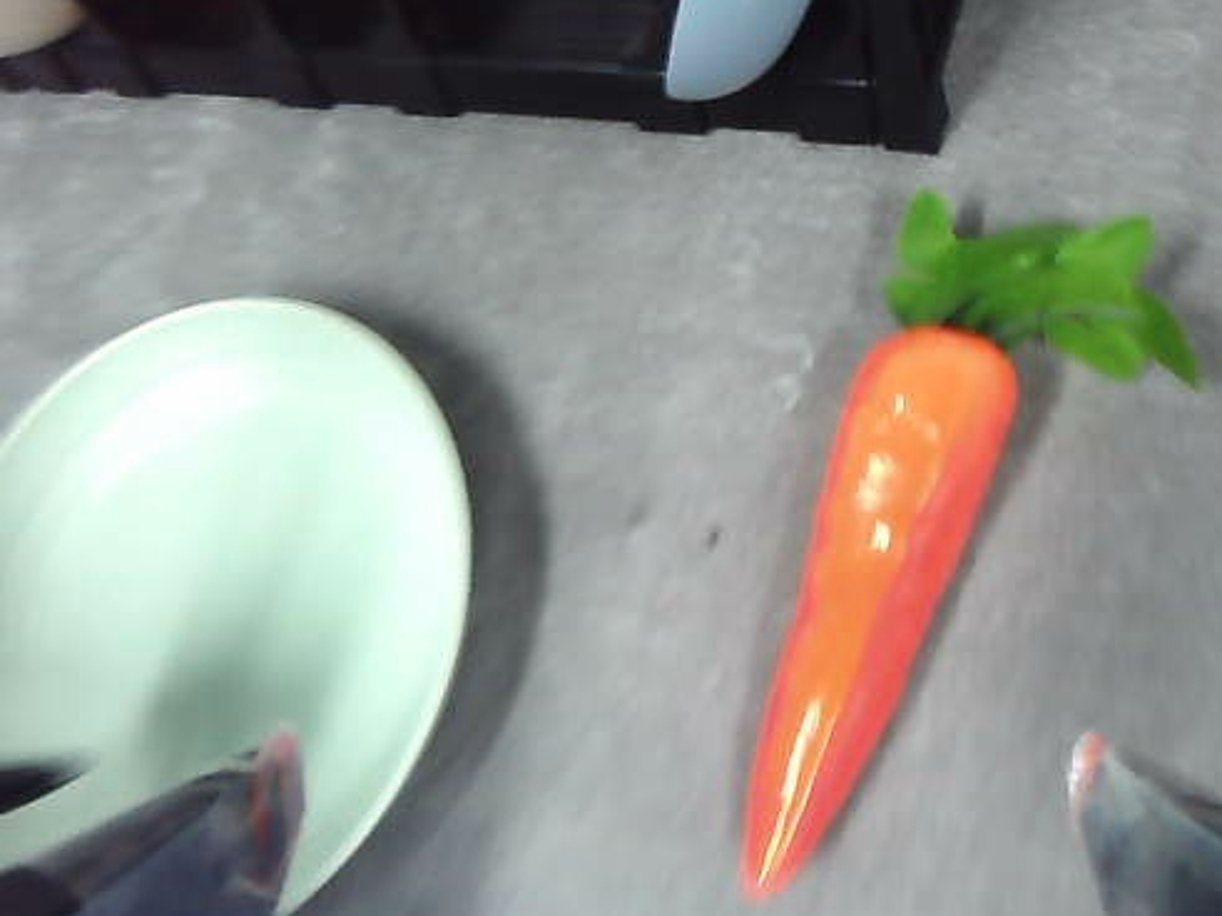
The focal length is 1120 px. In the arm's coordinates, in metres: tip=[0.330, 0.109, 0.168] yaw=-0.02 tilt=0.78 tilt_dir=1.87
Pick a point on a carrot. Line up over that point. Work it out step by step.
Carrot: at (882, 581)
Spot straight below the gripper: (875, 873)
Gap right in the picture ≈ 0.010 m
Gap up in the picture ≈ 0.062 m
Picture right, in the arm's axes = (cos(yaw), sin(yaw)) = (cos(-0.02), sin(-0.02)) = (1.000, -0.020)
Picture up, in the arm's axes = (-sin(yaw), cos(yaw)) = (0.020, 1.000)
Move = gap right × picture right + gap up × picture up = 0.010 × (1.000, -0.020) + 0.062 × (0.020, 1.000) = (0.011, 0.062) m
Goal = tip + move = (0.330, 0.109) + (0.011, 0.062) = (0.341, 0.171) m
Distance to move = √(0.011² + 0.062²) = 0.063 m
Lined up already (within 0.02 m)? 0.063 ≥ 0.02, so no
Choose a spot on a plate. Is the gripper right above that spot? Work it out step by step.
Plate: at (182, 581)
Spot straight below the gripper: (875, 873)
Gap right in the picture ≈ -0.216 m
Gap up in the picture ≈ 0.093 m
Picture right, in the arm's axes = (cos(yaw), sin(yaw)) = (cos(-0.02), sin(-0.02)) = (1.000, -0.020)
Picture up, in the arm's axes = (-sin(yaw), cos(yaw)) = (0.020, 1.000)
Move = gap right × picture right + gap up × picture up = -0.216 × (1.000, -0.020) + 0.093 × (0.020, 1.000) = (-0.214, 0.097) m
Goal = tip + move = (0.330, 0.109) + (-0.214, 0.097) = (0.116, 0.206) m
Distance to move = √((-0.214)² + 0.097²) = 0.235 m
Lined up (within 0.02 m)? 0.235 ≥ 0.02, so no
